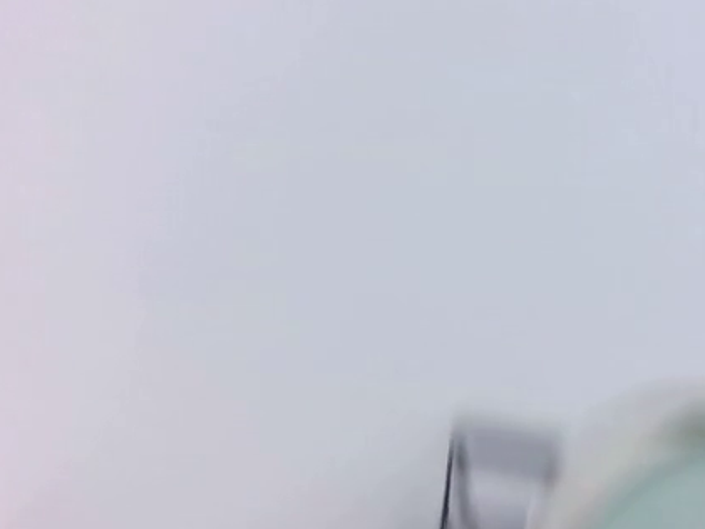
Tell me the distance from the viewpoint to the point at 181,293. Use centimetres.
I'd estimate 68.7cm.
For this image, determine the depth of the point at 32,287. Use centimetres.
Close to 69.3cm.
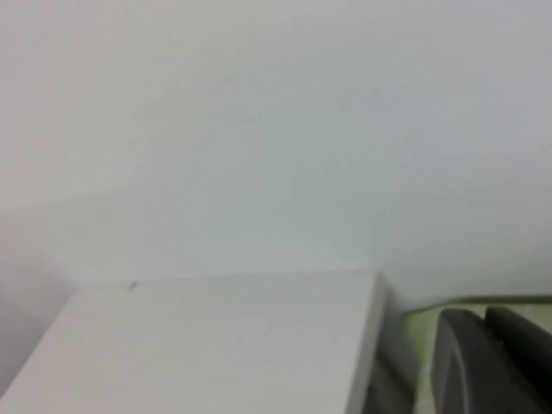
Tell me the distance from the viewpoint to the point at 130,203. Use centimetres.
I'd estimate 70.1cm.
For this image, determine the depth of the point at 222,310. Use centimetres.
Close to 76.6cm.
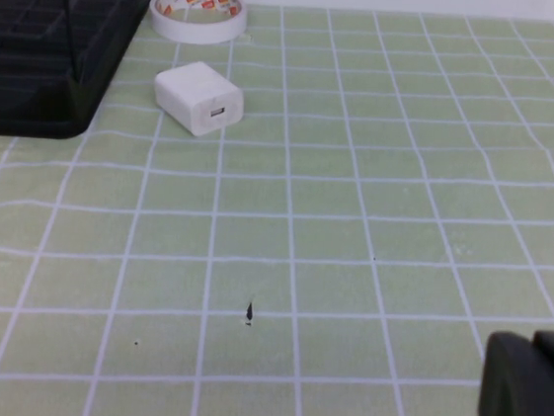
Tell me the distance from the viewpoint to the point at 315,375. Use centimetres.
I'd estimate 31.1cm.
For this image, determine the depth of the point at 543,292. Use centimetres.
Close to 36.4cm.
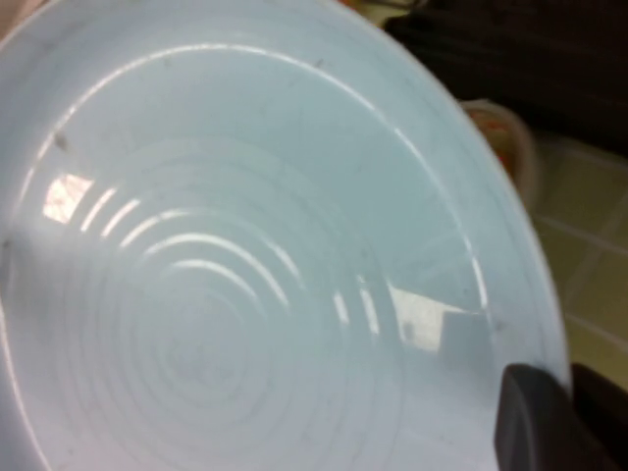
Tell me the distance from the viewpoint to the point at 167,305. Use centimetres.
I'd estimate 16.9cm.
For this image, determine the depth of the point at 254,190. Use centimetres.
Close to 15.8cm.
